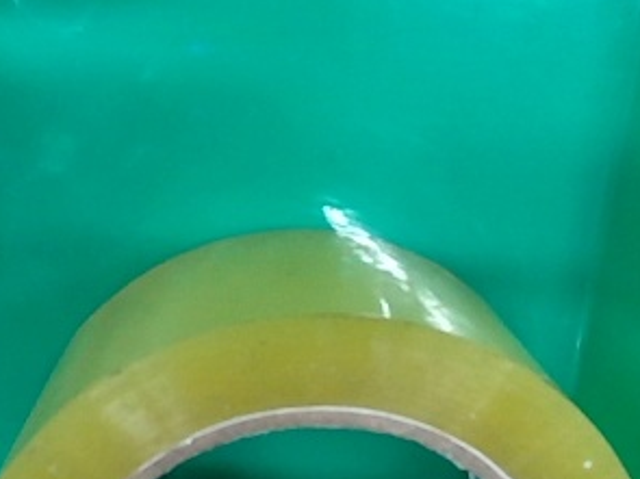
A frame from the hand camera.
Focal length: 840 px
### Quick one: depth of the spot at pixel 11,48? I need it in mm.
The scene depth at the spot at pixel 11,48 is 143 mm.

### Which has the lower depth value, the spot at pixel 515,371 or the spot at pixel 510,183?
In this photo, of the spot at pixel 515,371 and the spot at pixel 510,183, the one closer to the camera is the spot at pixel 515,371.

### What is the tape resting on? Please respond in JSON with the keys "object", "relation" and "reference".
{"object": "tape", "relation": "on", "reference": "green surface"}

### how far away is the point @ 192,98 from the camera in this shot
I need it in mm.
The point @ 192,98 lies at roughly 149 mm from the camera.

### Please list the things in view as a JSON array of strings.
["roll of yellowish tape", "green surface"]

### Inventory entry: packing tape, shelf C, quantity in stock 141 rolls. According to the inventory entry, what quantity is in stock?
The quantity in stock is 141 rolls.

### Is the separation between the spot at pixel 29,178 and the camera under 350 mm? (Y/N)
Y

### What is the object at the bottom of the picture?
It is a roll of yellowish transparent tape.

